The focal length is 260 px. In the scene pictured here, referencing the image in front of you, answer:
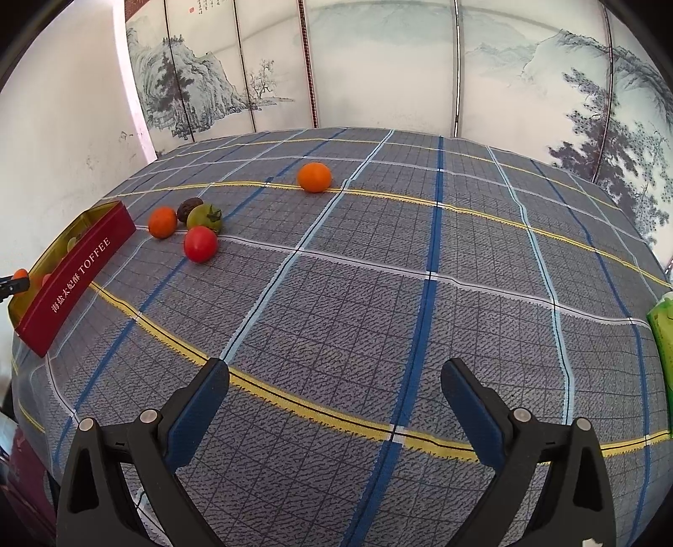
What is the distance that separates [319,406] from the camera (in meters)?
0.118

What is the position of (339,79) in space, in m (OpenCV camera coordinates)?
(0.012, -0.687, 0.661)

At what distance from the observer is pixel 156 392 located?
0.403 feet

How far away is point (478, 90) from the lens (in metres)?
0.516

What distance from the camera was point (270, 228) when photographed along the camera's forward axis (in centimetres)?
23.0

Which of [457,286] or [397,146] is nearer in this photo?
[457,286]

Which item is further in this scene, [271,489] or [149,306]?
[149,306]

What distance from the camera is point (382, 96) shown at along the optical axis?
2.182 ft

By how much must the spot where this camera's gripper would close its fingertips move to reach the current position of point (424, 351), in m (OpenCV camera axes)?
(0.047, 0.000, 0.003)

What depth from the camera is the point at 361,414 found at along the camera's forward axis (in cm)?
11.3

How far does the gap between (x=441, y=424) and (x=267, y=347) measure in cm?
10.3

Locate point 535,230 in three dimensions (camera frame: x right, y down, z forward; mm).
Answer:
(206, -57, 204)

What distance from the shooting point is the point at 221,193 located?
0.307 m

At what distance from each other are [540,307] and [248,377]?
19.6 centimetres

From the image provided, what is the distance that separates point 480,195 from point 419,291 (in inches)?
7.16

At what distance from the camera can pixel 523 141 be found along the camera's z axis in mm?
533

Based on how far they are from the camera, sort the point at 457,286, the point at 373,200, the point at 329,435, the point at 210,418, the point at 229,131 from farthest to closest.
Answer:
the point at 229,131
the point at 373,200
the point at 457,286
the point at 329,435
the point at 210,418

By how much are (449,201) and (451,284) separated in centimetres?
12.4

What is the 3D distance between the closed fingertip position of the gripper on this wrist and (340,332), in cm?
2.1

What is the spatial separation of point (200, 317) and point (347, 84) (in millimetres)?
865

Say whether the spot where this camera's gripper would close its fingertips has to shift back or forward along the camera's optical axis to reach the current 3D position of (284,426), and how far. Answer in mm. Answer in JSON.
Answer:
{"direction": "back", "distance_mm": 18}

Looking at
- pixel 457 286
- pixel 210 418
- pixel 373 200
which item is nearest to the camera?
pixel 210 418

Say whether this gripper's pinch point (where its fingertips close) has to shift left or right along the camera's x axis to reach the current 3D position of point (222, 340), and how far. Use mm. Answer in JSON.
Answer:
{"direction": "left", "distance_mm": 72}

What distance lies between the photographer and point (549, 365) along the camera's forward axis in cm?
11.1

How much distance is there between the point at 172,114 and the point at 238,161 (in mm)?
1391

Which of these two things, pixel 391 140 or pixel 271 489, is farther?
pixel 391 140

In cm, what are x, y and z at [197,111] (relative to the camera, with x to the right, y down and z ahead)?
(-78.8, -99.5, 107.6)
